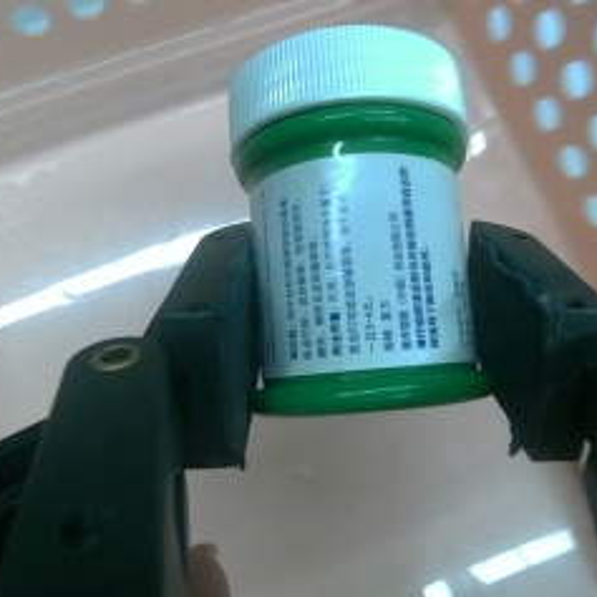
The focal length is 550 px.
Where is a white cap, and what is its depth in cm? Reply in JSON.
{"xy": [351, 61], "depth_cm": 8.9}
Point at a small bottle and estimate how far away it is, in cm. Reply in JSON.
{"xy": [348, 96], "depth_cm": 8.8}
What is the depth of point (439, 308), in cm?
9.0
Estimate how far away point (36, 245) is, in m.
0.155
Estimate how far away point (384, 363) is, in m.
0.086
